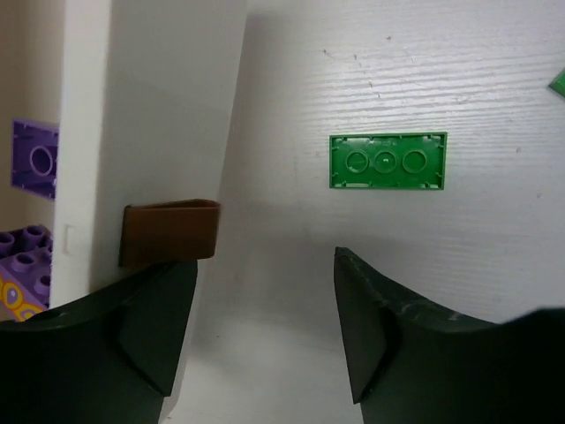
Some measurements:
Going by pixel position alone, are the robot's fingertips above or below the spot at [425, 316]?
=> Above
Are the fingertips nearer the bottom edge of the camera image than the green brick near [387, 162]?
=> Yes
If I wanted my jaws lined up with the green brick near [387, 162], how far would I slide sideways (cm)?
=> Right 6.9 cm
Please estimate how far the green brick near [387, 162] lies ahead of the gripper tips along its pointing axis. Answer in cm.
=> Approximately 7.0 cm
